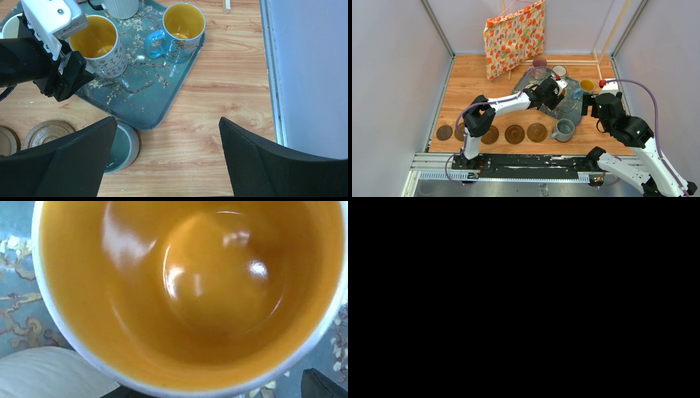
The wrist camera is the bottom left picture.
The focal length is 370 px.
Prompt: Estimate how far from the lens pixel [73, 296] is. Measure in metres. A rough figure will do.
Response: 0.11 m.

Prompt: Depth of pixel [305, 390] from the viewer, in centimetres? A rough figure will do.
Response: 12 cm.

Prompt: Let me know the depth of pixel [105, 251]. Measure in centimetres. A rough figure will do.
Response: 12 cm.

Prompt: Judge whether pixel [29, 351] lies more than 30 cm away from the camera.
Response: No.

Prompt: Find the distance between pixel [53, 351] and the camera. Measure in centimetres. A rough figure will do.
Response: 22 cm.

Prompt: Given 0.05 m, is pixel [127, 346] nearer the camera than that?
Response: No.

